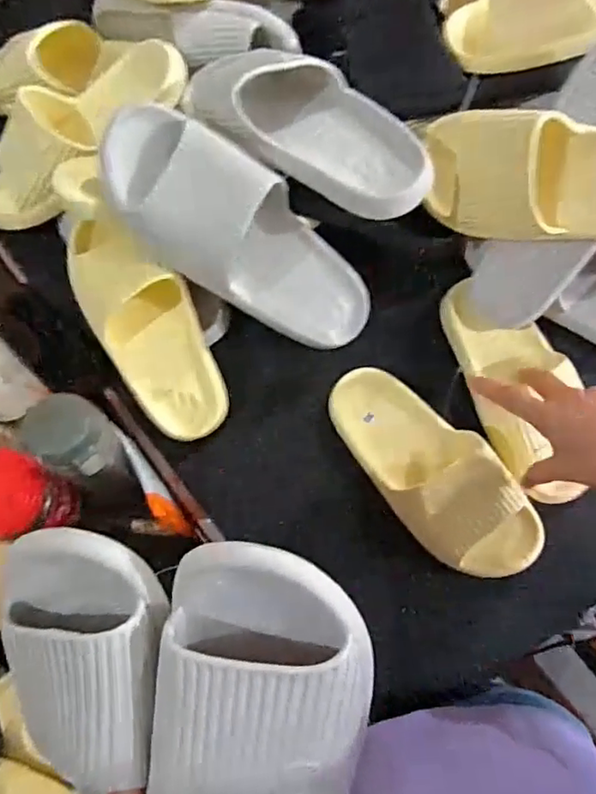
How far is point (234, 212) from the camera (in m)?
0.512
